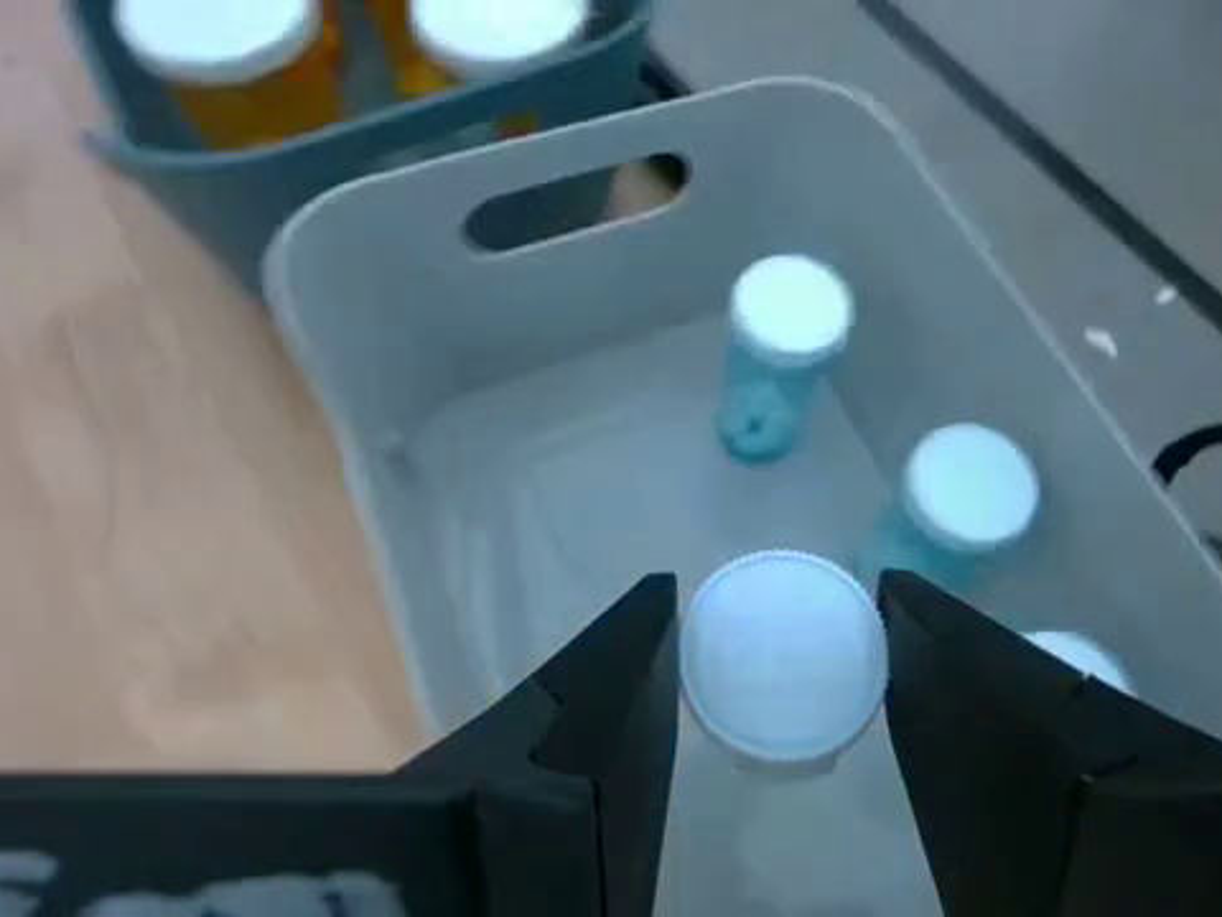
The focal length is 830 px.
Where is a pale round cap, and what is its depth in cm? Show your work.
Location: (782, 645)
Endpoints: (784, 551), (784, 762)
Apparent span = 762 - 551 = 211 px
True span ≈ 2.5 cm
Distance from the camera = focal length · true span / apparent span = 830 · 2.5 / 211 = 9.8 cm
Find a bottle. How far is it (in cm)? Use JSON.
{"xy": [787, 296], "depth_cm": 18.2}
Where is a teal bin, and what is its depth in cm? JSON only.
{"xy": [227, 192], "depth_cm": 17.7}
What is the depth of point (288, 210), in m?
0.188
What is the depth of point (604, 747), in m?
0.062
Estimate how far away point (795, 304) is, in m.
0.181
